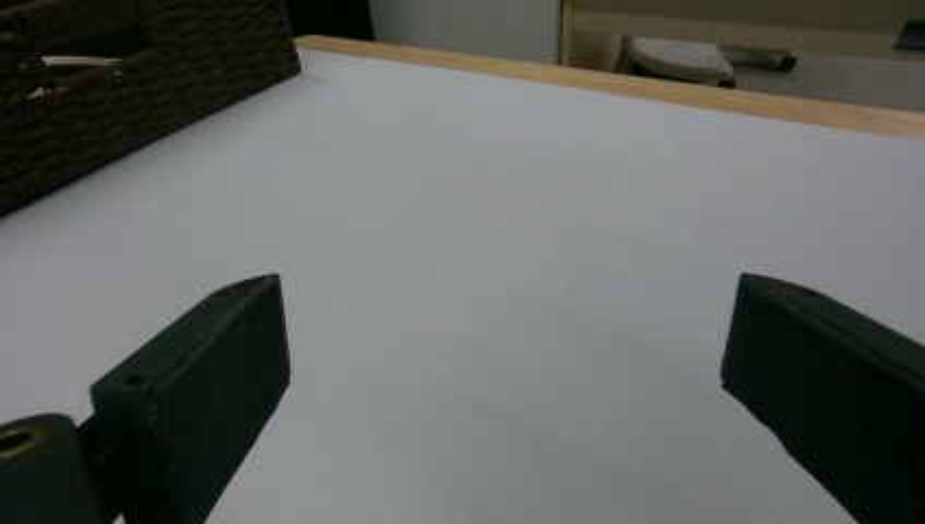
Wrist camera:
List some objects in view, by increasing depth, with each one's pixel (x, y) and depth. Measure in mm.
1. brown wicker basket: [86, 84], 368 mm
2. office chair: [690, 62], 1660 mm

